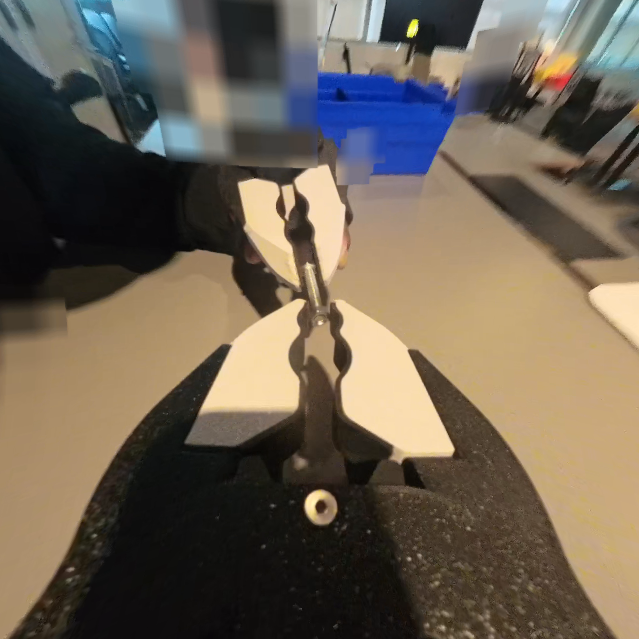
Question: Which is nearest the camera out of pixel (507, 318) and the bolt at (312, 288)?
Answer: the bolt at (312, 288)

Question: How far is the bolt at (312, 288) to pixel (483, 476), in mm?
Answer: 108 millimeters

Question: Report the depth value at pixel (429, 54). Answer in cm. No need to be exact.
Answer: 293 centimeters

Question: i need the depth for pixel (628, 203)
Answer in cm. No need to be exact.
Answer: 313 centimeters

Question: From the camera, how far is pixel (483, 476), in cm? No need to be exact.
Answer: 6 centimeters

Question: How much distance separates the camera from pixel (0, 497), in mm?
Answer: 155 millimeters

